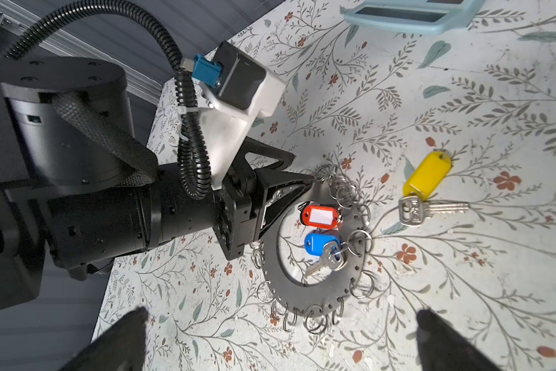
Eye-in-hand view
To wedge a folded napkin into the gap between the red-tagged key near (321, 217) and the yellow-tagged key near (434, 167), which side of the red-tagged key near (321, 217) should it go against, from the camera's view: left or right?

right

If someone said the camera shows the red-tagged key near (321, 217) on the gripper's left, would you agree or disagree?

disagree

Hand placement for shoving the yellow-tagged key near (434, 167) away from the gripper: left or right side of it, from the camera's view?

left

